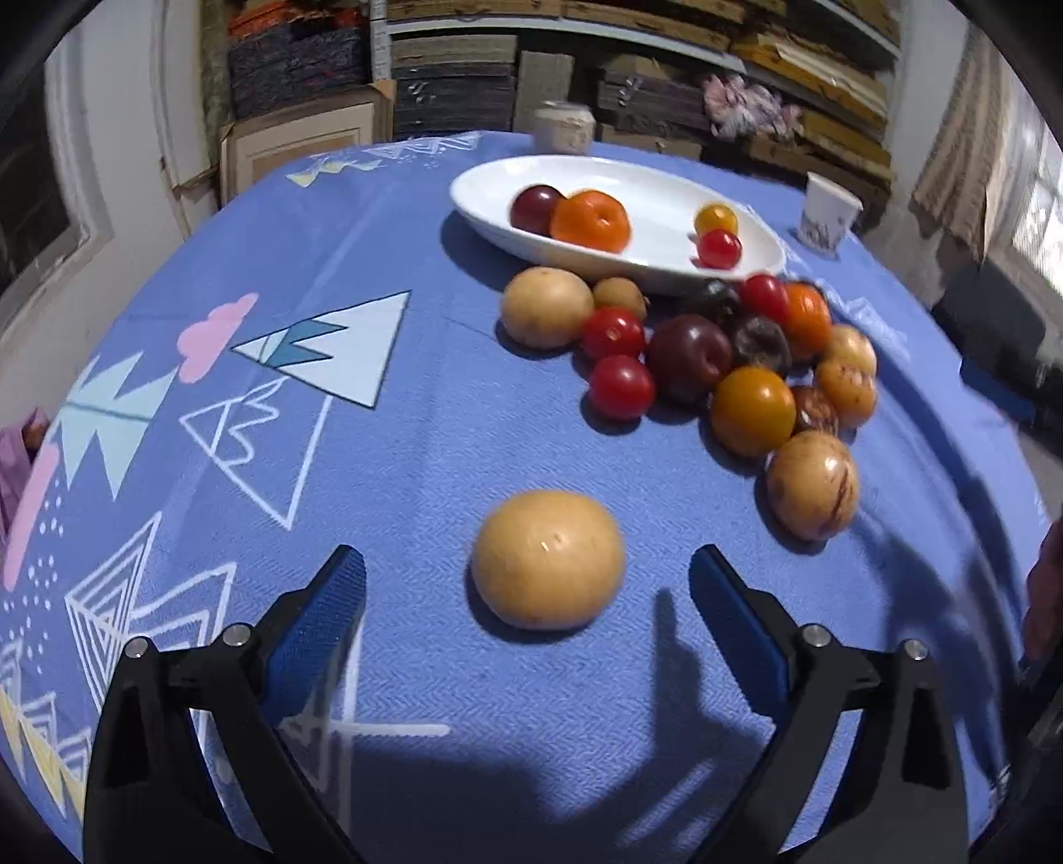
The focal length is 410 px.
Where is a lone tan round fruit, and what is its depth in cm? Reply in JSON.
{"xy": [548, 560], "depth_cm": 10.2}
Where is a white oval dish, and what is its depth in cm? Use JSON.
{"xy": [478, 193], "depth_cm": 27.4}
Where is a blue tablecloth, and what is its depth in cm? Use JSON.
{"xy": [398, 432], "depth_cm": 16.0}
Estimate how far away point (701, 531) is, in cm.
14.0
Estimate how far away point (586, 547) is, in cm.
10.5
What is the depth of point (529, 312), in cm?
17.9
